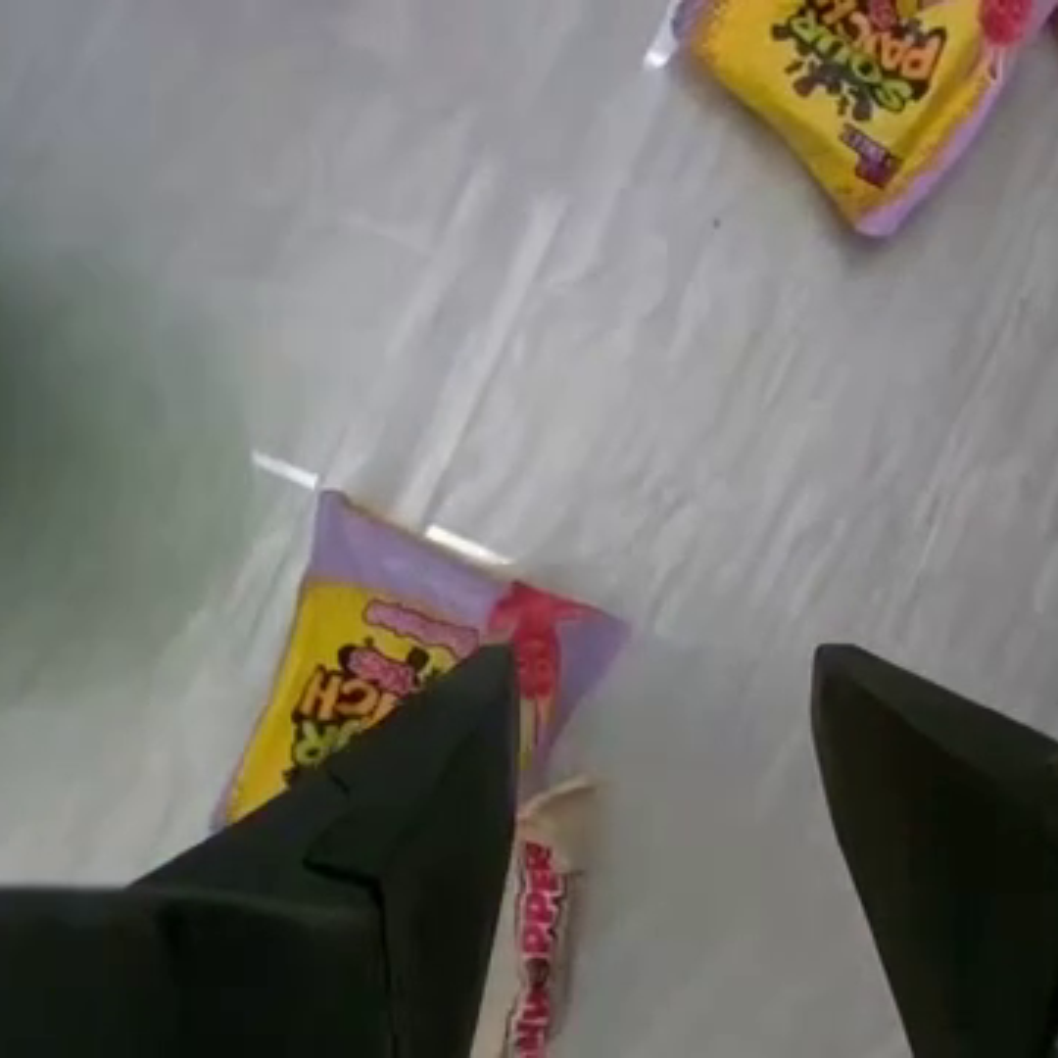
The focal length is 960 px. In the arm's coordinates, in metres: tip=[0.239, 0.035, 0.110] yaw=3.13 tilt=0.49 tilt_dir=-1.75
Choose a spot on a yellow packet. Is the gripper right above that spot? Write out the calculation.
Yellow packet: pixel (871, 77)
Spot straight below the gripper: (584, 685)
Offset right in the image ≈ 0.066 m
Offset up in the image ≈ 0.141 m
Image right, in the arm's axes = (cos(yaw), sin(yaw)) = (cos(3.13), sin(3.13)) = (-1.000, 0.012)
Image up, in the arm's axes = (-sin(yaw), cos(yaw)) = (-0.012, -1.000)
Move = offset right × image right + offset up × image up = 0.066 × (-1.000, 0.012) + 0.141 × (-0.012, -1.000) = (-0.068, -0.140) m
Goal = tip + move = (0.239, 0.035) + (-0.068, -0.140) = (0.171, -0.105) m
Length of the move = √((-0.068)² + (-0.140)²) = 0.156 m
Lined up (within 0.02 m)? 0.156 ≥ 0.02, so no
